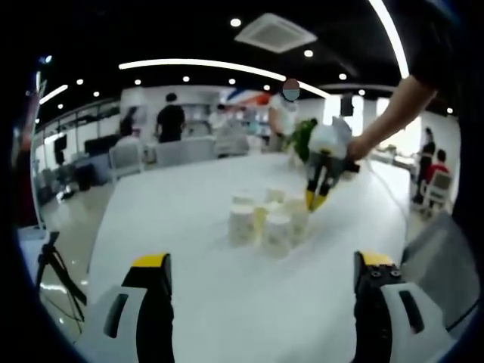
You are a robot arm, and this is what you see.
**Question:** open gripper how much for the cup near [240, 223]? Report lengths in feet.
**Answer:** 0.2 ft

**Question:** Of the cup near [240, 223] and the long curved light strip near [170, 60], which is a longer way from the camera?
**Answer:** The long curved light strip

